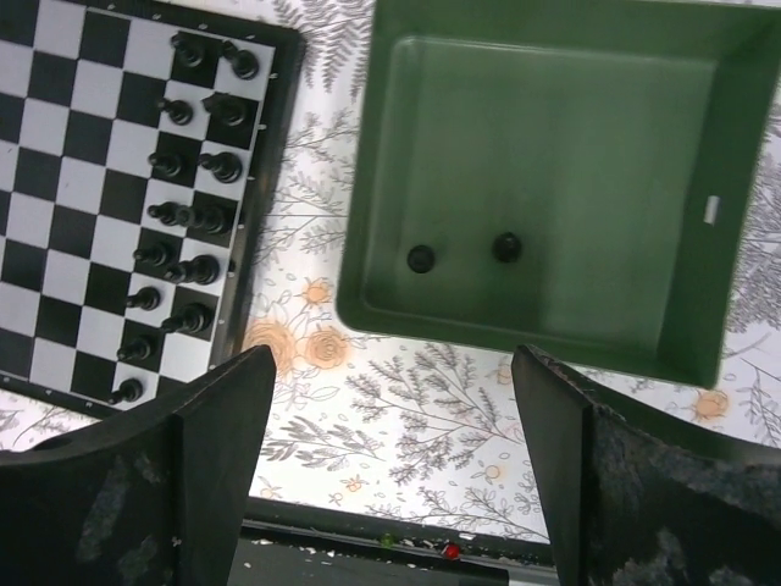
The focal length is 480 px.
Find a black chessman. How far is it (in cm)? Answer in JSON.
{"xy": [223, 165], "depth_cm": 29.2}
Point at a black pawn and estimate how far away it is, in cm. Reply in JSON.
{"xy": [242, 61], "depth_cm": 28.9}
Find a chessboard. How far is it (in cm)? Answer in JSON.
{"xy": [144, 110], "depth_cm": 30.4}
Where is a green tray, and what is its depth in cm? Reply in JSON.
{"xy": [590, 128], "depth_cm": 28.9}
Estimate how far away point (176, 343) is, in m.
0.32
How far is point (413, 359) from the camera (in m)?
0.32
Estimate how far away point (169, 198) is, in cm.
30.8
